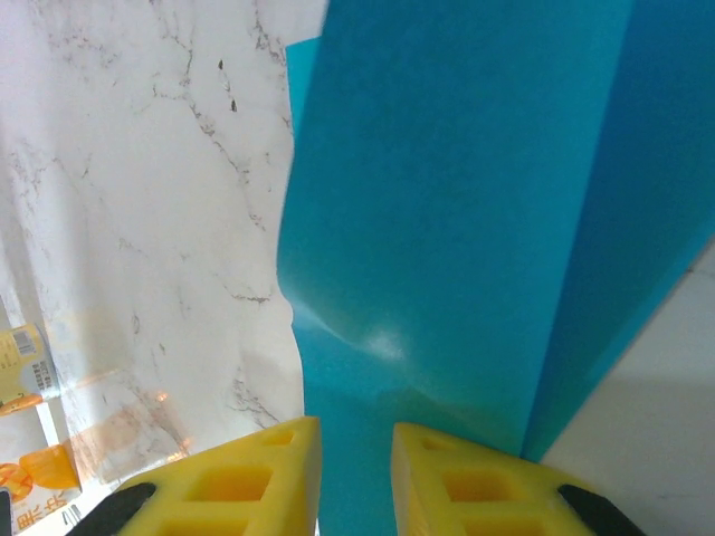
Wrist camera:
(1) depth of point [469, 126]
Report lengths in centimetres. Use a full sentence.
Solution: The z-distance from the camera to point [469, 126] is 6.6 centimetres.
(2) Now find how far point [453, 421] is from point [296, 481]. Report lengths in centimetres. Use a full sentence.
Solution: The Euclidean distance from point [296, 481] to point [453, 421] measures 3.2 centimetres.
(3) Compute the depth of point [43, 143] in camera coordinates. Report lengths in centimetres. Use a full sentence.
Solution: In this image, the depth of point [43, 143] is roughly 23.3 centimetres.
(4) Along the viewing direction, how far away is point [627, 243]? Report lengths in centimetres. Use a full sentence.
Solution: Measured from the camera, point [627, 243] is 5.5 centimetres away.
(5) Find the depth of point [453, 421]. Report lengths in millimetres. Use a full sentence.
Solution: In this image, the depth of point [453, 421] is roughly 82 millimetres.
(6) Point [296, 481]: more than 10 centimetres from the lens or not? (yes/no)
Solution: No
